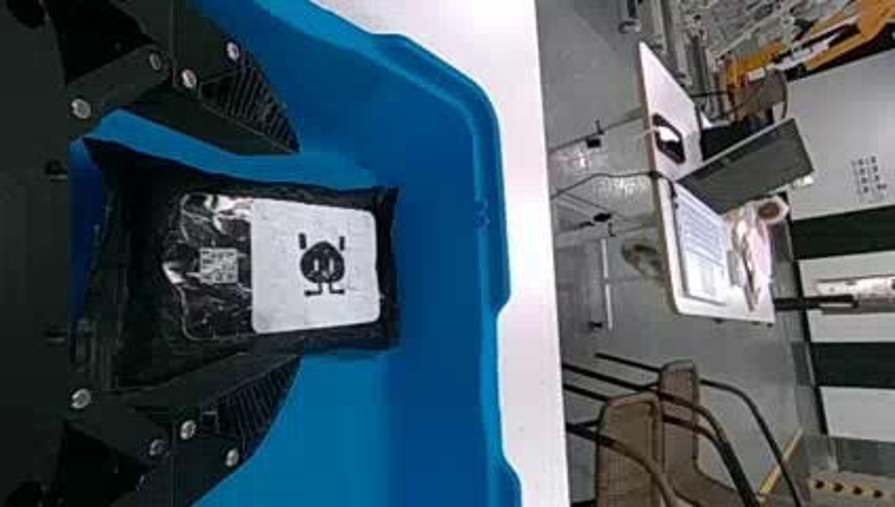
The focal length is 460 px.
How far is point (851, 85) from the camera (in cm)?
598.3
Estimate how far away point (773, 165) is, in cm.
98.2
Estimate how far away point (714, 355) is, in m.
3.562
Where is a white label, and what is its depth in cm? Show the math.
Location: (315, 279)
Endpoints: (315, 205), (315, 328)
Span in the image = 328 - 205 = 123 px
Real span ~ 5.5 cm
Distance = focal length * real span / span in the image = 460 * 5.5 / 123 = 20.6 cm
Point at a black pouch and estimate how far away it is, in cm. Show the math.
Location: (248, 265)
Endpoints: (98, 262), (394, 266)
Span in the image = sqrt((394 - 98)**2 + (266 - 262)**2) = 296 px
Real span ~ 12.5 cm
Distance = focal length * real span / span in the image = 460 * 12.5 / 296 = 19.4 cm
